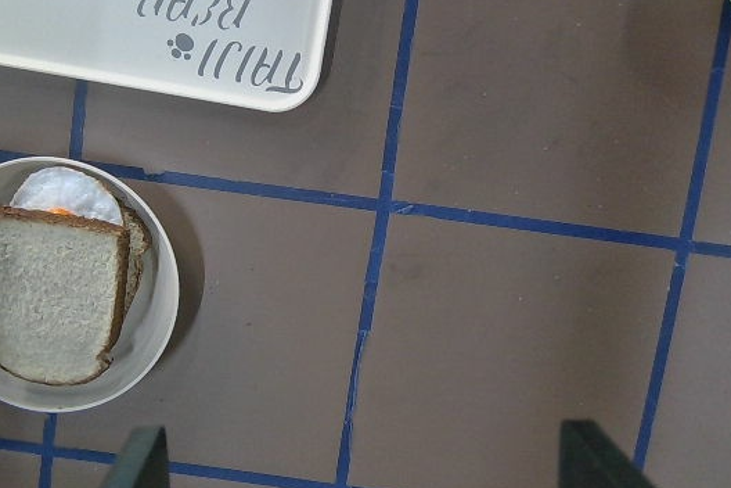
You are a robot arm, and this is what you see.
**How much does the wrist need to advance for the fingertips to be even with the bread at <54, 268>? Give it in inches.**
12.2

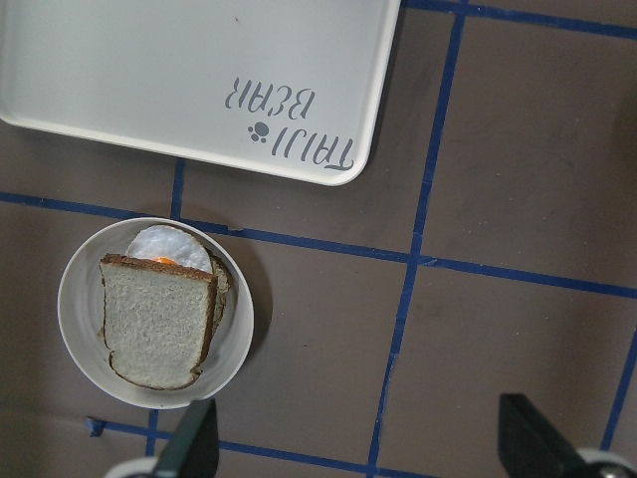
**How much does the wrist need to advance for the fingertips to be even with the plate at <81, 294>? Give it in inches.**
12.4

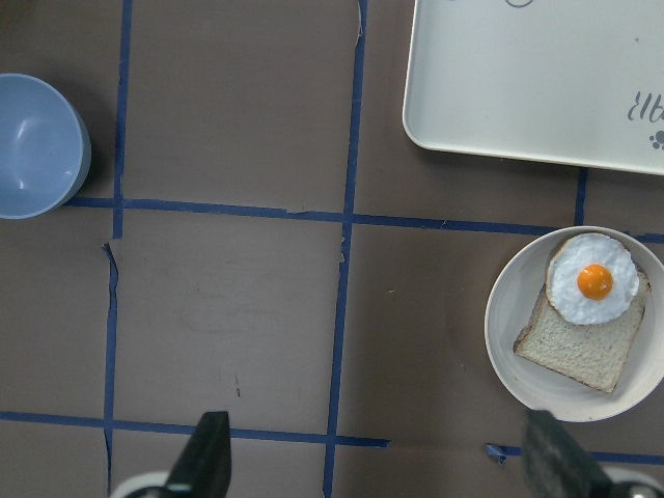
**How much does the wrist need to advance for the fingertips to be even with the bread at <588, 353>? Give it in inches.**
12.7

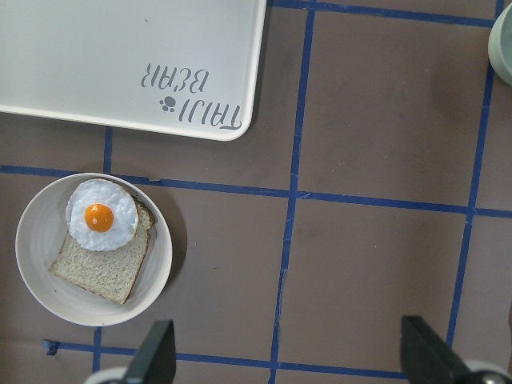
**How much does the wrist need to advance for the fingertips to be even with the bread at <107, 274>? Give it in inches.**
12.4

